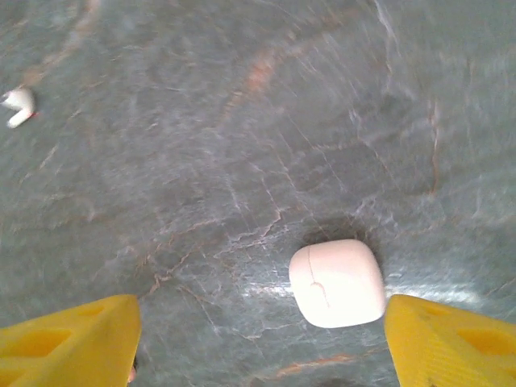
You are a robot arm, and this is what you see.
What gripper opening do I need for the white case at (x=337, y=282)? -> 45 mm
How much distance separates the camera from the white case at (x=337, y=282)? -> 152 mm
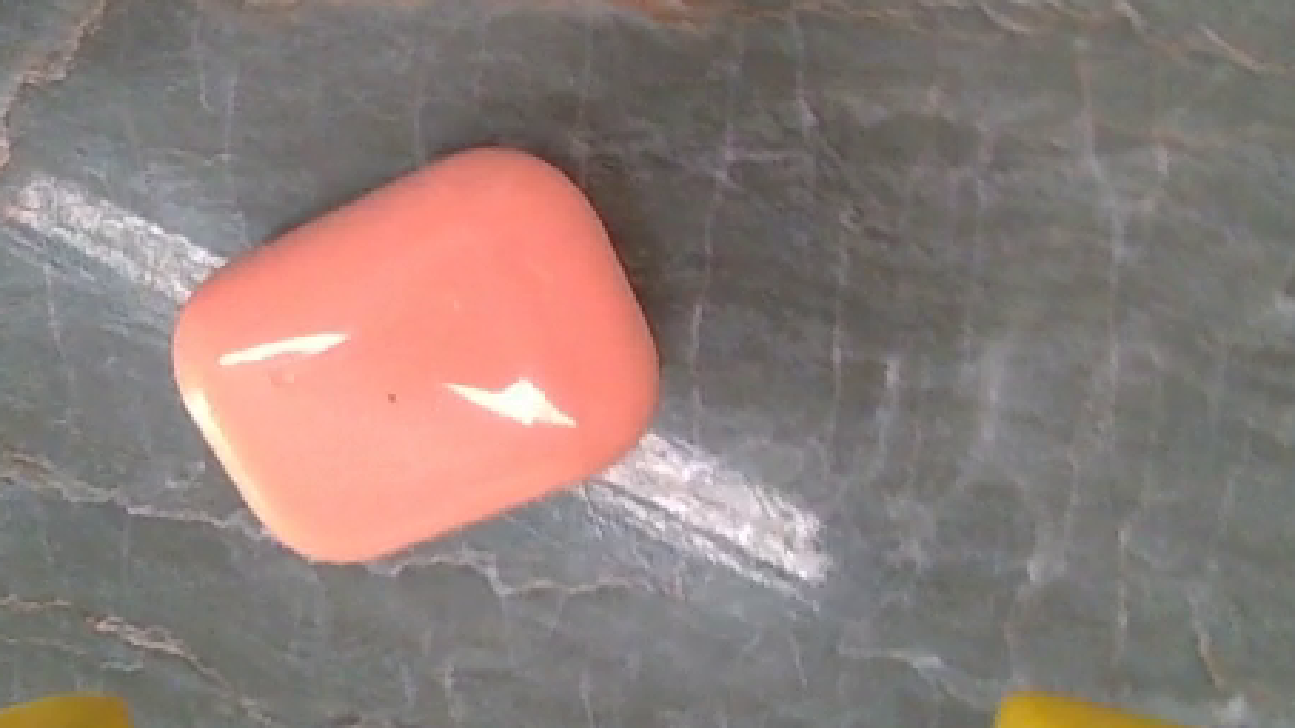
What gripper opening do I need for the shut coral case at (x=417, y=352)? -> 58 mm
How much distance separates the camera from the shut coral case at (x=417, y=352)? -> 137 mm
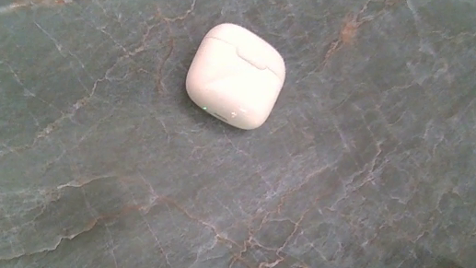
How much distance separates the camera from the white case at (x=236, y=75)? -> 168 mm
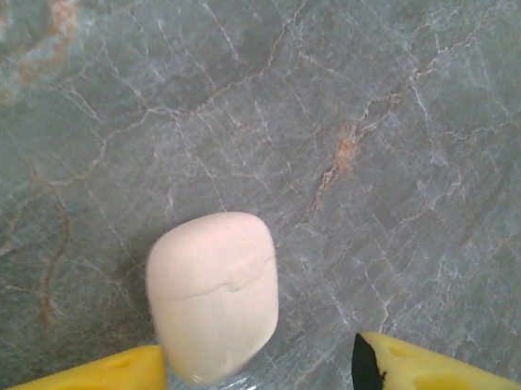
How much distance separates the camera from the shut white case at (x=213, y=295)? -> 92 mm
